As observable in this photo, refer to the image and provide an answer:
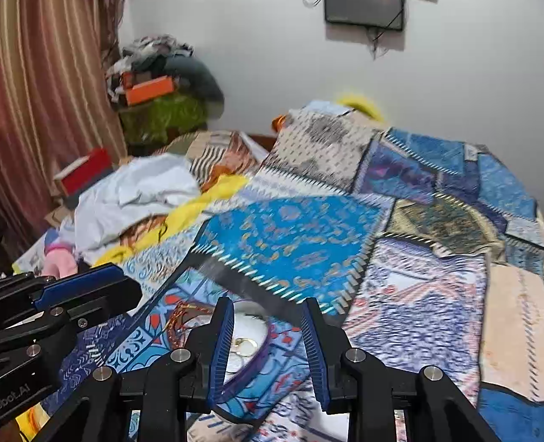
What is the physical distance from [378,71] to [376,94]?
13.5cm

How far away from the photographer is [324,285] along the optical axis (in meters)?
0.292

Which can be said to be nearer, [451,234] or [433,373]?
[433,373]

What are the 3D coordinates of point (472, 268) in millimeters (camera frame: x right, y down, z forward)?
(239, 50, 241)

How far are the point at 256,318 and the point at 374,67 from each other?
1377mm

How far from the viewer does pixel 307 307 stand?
0.108 meters

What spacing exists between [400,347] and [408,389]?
149 millimetres

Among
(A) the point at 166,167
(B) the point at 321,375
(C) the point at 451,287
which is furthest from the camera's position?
(A) the point at 166,167

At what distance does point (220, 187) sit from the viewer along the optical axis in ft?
1.992

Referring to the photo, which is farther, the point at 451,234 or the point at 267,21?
the point at 267,21

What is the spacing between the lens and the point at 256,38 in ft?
4.171

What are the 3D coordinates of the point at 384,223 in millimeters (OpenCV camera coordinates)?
(185, 2, 404)

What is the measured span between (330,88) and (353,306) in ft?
4.429

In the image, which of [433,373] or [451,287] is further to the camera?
[451,287]

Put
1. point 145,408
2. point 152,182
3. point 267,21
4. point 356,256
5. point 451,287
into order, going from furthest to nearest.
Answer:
1. point 267,21
2. point 152,182
3. point 356,256
4. point 451,287
5. point 145,408

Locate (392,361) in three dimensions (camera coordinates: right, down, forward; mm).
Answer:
(101, 112, 176)

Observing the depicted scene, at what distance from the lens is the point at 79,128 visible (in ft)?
4.222

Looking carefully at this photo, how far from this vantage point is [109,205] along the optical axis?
671 mm

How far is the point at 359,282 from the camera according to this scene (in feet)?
0.951

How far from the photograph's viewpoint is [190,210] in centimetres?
49.5

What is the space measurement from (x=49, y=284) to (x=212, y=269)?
0.693ft

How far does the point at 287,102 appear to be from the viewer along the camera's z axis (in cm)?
146.6

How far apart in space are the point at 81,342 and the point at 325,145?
0.613m
